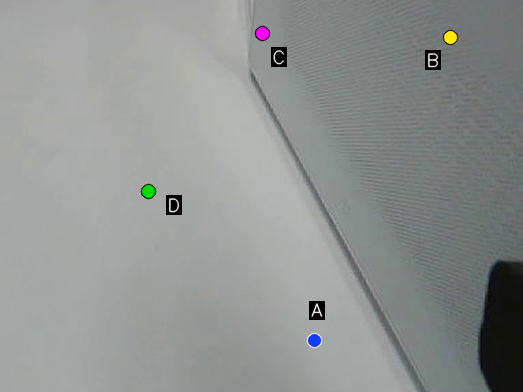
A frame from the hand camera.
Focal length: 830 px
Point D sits 15.8 in from the camera.
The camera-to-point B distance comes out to 10.1 in.
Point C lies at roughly 17.2 in from the camera.
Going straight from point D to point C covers 4.2 in.
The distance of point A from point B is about 5.9 in.
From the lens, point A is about 13.9 in away.
